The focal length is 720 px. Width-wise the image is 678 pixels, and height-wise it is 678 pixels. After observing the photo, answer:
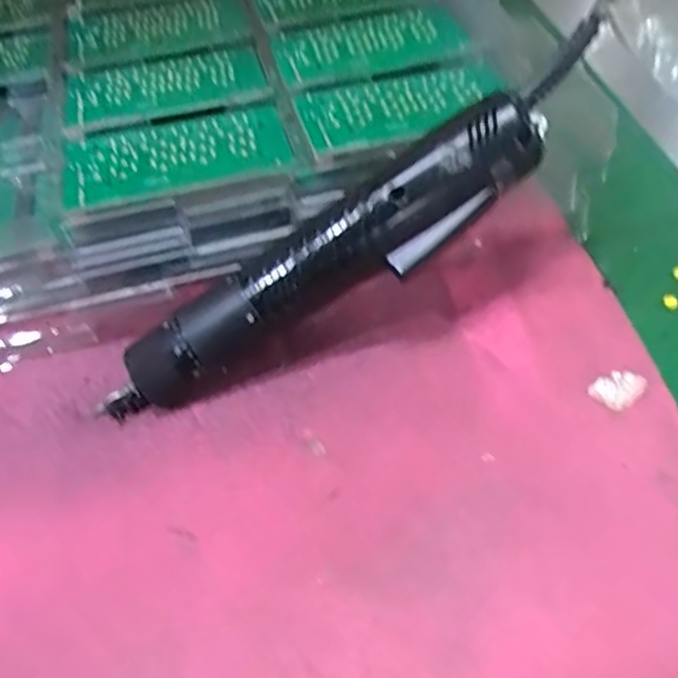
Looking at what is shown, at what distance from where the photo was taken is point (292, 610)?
262 mm

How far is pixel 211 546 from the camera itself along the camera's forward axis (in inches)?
11.01

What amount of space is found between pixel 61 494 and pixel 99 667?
0.243ft

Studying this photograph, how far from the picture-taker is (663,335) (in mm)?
335

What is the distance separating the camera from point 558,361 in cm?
31.7

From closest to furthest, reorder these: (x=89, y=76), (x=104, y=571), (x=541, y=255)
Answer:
(x=104, y=571) < (x=541, y=255) < (x=89, y=76)

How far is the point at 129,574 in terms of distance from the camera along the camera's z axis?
0.907ft

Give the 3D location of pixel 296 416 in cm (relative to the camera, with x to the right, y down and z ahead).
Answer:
(-1.8, 3.4, 31.3)

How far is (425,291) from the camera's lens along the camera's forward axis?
349 mm

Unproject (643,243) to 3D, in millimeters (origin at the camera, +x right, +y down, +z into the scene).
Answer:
(159, -50, 375)

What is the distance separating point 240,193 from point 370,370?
9.9 cm

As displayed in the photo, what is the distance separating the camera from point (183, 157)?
344mm

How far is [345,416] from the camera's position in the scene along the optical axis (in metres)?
0.310

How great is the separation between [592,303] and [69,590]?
0.257 m

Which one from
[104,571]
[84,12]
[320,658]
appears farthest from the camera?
[84,12]

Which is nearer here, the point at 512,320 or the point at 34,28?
the point at 512,320

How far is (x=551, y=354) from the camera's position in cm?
32.0

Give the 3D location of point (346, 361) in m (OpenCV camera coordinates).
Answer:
(0.004, 0.010, 0.329)

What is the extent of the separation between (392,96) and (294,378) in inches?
6.04

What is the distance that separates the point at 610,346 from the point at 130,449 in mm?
216

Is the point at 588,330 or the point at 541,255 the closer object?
the point at 588,330

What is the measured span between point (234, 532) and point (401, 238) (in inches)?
5.36

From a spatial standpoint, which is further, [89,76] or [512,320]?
[89,76]
